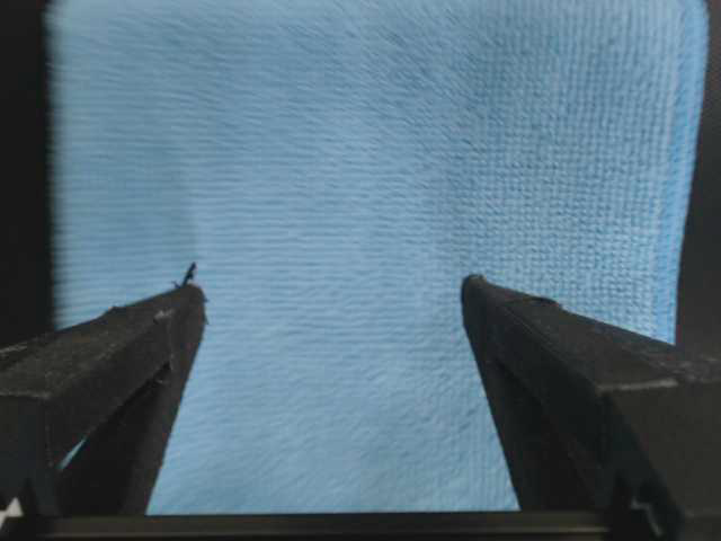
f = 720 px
Query: In this picture, how far from the camera is pixel (x=474, y=259)? No need to be exact. Write numbers in words.
Result: nineteen centimetres
Query: Under 31 centimetres from the camera, the towel at (x=339, y=169)? (Y/N)
Result: Y
Query: Q: distance between pixel (x=425, y=340) and pixel (x=432, y=139)? No need to be exact. Write numbers in words.
Result: five centimetres
Query: Give an estimate of the distance between the towel at (x=339, y=169) and pixel (x=61, y=224). No need to be exact. Write numbers in words.
Result: seven centimetres
Query: what depth is pixel (x=359, y=142) at
No need to be exact. Write numbers in words.
Result: eighteen centimetres
Query: From the camera's point of view, is pixel (x=327, y=185) more than 8 centimetres away? (Y/N)
Result: Y
Query: How far apart are pixel (x=474, y=259) and pixel (x=359, y=142) in real space, point to point? No need to be exact. Write numbers in words.
Result: four centimetres
